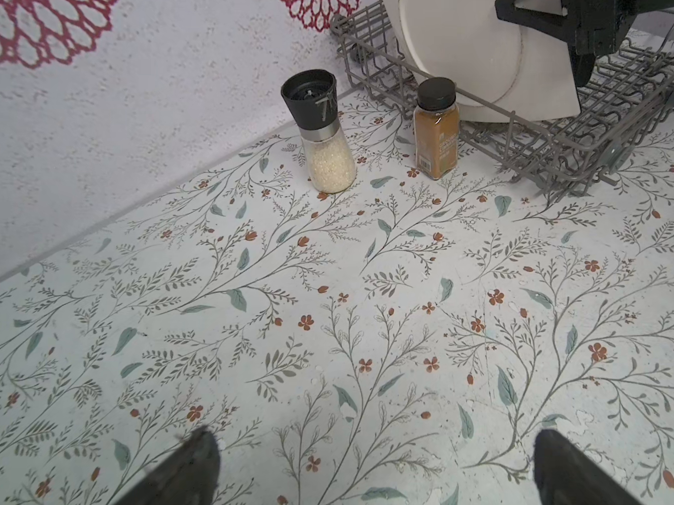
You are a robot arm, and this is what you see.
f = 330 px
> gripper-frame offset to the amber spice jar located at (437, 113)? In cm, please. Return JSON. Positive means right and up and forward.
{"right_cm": 6.8, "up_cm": 5.7, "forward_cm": 34.2}
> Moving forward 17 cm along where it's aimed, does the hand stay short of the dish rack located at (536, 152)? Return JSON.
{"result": true}
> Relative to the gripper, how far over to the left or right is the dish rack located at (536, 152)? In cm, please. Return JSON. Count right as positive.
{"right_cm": 21.1}
